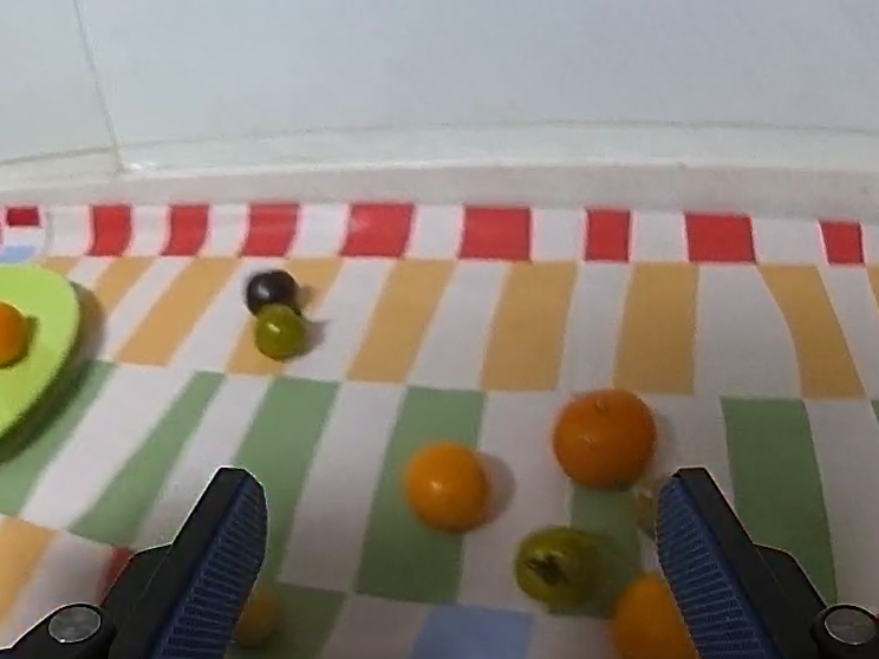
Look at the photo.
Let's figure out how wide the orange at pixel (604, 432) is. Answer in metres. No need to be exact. 0.04 metres
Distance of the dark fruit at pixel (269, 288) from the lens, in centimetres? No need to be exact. 39 centimetres
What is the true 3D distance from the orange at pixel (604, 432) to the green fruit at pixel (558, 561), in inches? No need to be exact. 2 inches
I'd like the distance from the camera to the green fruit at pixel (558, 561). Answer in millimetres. 231 millimetres
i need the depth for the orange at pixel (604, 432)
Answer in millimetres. 270 millimetres
